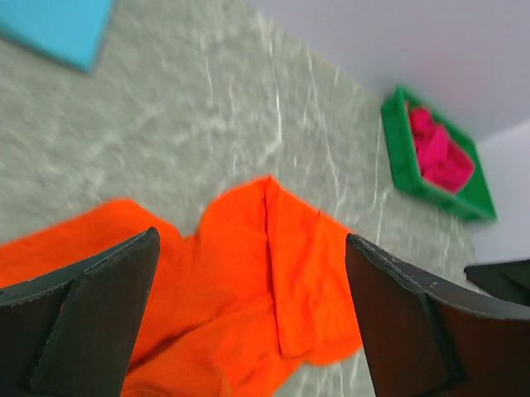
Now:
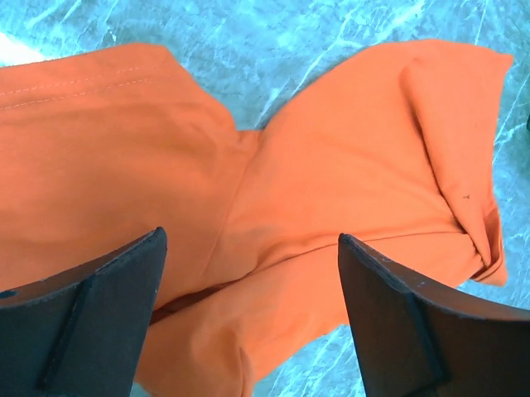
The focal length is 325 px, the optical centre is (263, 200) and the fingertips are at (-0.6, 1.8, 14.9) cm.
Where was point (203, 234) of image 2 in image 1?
[173, 297]
